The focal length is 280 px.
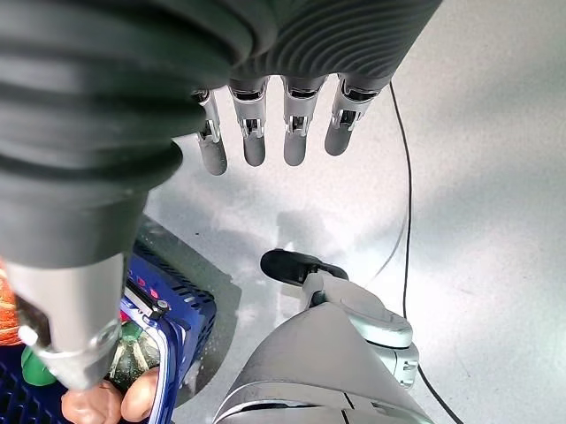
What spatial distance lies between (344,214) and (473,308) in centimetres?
34.2

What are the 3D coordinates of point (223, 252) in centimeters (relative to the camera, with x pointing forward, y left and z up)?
(67.8, 11.1, -6.7)

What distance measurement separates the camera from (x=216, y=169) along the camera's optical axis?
19.1cm

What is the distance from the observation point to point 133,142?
0.168 ft

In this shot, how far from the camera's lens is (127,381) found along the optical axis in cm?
48.6

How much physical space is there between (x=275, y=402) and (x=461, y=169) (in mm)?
680

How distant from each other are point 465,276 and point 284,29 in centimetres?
70.8

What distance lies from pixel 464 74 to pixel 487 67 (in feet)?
0.178

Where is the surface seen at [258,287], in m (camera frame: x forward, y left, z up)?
(0.664, 0.025, -0.150)

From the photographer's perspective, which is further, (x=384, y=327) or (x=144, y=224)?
(x=144, y=224)

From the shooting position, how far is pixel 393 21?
0.074 metres

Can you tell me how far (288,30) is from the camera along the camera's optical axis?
0.069 m

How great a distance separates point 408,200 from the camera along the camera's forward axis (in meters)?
0.638

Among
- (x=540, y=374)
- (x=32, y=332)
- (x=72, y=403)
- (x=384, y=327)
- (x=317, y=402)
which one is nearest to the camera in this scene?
(x=32, y=332)

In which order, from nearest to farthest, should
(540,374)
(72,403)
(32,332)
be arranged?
(32,332) < (72,403) < (540,374)

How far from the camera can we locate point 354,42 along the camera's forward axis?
0.260 feet

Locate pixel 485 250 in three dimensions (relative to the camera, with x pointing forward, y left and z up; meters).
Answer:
(0.610, -0.468, -0.056)

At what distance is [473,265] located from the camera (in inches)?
24.05

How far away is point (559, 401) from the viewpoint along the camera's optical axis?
581 mm

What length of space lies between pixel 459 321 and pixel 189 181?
2.287 ft

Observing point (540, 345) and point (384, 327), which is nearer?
point (384, 327)

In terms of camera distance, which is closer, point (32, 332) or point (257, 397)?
point (32, 332)
